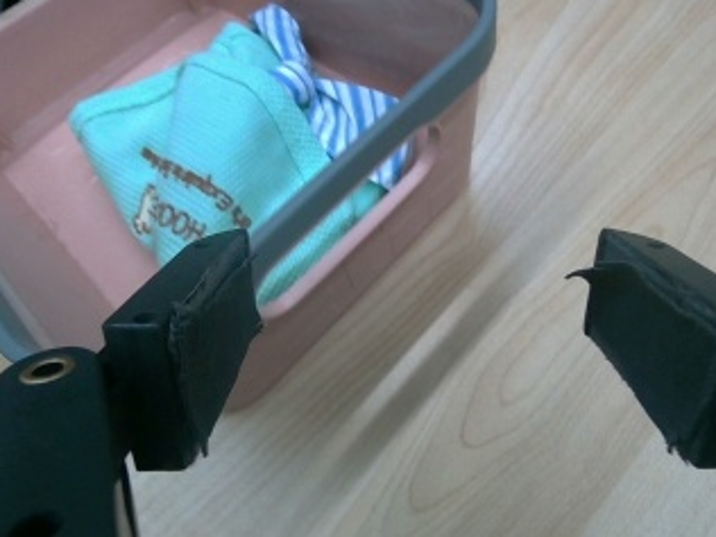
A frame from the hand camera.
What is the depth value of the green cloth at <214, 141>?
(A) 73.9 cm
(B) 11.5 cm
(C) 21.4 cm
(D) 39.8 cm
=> (C) 21.4 cm
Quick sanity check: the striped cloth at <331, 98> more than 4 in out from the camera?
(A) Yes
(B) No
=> (A) Yes
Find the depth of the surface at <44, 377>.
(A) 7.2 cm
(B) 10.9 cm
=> (A) 7.2 cm
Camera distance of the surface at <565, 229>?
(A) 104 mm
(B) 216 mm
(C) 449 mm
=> (B) 216 mm
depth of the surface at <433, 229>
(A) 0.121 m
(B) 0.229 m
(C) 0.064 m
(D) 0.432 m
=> (B) 0.229 m
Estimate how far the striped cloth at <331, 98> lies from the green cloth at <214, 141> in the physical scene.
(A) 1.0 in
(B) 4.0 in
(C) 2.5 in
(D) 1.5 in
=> (C) 2.5 in
